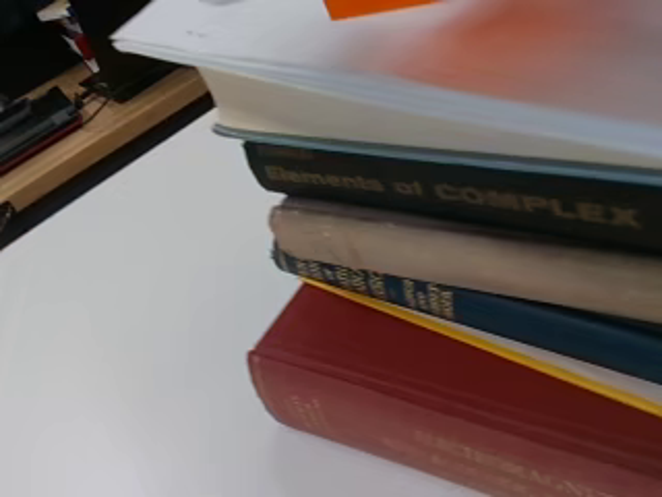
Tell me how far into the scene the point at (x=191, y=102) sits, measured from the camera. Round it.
0.99 m.

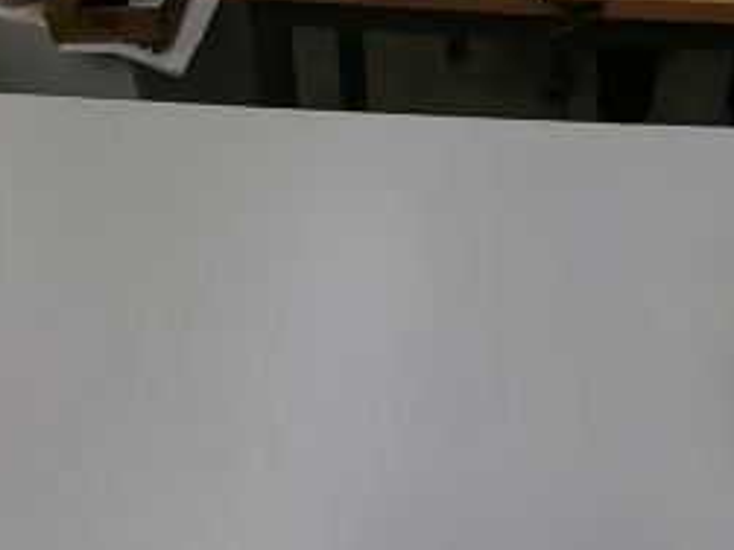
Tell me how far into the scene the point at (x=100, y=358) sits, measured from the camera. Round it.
0.56 m.

